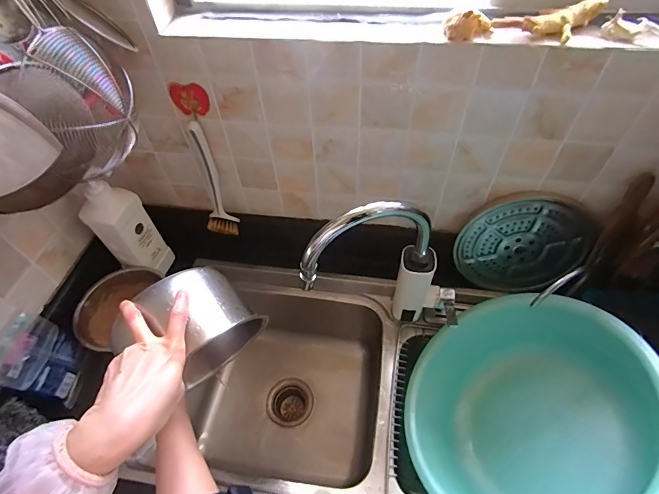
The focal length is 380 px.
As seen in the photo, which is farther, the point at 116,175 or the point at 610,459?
the point at 116,175

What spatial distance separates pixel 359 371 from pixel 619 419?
49.4 cm

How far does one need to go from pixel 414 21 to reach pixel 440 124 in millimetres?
142

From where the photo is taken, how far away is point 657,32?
0.443m

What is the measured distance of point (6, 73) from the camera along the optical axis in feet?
1.214

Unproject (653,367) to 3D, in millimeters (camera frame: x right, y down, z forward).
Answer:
(438, 164, 512)

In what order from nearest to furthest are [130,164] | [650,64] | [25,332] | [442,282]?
[650,64] → [25,332] → [130,164] → [442,282]

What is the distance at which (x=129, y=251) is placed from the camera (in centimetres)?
71.8

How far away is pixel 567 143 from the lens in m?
0.554

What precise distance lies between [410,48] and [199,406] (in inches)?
32.28

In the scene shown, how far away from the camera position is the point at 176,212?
0.827m

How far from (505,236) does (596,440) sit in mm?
346

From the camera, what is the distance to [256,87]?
21.96 inches

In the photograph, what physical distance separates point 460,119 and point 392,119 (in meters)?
0.098

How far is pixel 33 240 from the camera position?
630mm

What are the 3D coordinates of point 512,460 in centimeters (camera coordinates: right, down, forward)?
(32.3, 37.8, 66.8)

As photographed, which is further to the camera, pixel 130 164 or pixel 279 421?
pixel 279 421

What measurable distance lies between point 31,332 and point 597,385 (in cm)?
93.3

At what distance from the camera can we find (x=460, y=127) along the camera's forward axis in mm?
560

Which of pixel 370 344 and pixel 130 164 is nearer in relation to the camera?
pixel 130 164

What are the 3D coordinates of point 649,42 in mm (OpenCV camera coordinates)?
(377, -241, 445)

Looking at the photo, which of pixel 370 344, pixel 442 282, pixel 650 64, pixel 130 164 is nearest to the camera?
pixel 650 64

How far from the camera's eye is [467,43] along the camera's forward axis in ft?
1.542
